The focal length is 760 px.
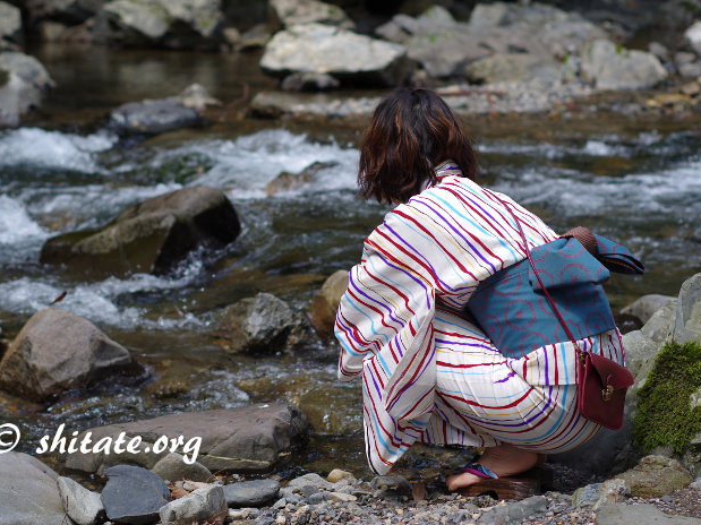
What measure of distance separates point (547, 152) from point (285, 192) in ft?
11.4

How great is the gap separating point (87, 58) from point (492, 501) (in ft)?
55.9

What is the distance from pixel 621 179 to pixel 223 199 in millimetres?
4427

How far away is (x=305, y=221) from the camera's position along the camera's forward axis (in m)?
7.04

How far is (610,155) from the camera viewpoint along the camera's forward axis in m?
9.31

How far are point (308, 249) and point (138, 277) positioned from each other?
140 cm

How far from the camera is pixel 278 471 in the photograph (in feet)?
11.0

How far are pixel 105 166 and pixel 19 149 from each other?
4.60 ft

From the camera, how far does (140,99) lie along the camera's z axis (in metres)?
12.8

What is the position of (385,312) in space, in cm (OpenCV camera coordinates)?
(13, 18, 273)

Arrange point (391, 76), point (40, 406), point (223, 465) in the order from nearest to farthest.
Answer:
point (223, 465) → point (40, 406) → point (391, 76)

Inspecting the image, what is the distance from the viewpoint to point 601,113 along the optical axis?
448 inches

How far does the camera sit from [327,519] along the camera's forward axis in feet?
9.04

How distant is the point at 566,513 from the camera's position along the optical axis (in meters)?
2.60

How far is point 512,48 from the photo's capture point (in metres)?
15.7

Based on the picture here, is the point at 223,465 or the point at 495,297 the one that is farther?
the point at 223,465

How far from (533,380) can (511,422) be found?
191 millimetres

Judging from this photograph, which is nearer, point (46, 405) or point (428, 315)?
point (428, 315)

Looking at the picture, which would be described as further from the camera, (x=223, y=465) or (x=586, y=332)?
(x=223, y=465)

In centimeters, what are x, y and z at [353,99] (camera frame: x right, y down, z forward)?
(5, -267, 1240)

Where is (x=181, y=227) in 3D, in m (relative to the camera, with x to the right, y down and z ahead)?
(-1.33, -0.27, 5.98)

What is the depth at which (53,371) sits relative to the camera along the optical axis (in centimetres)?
404

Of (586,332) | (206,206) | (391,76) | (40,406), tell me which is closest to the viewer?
(586,332)
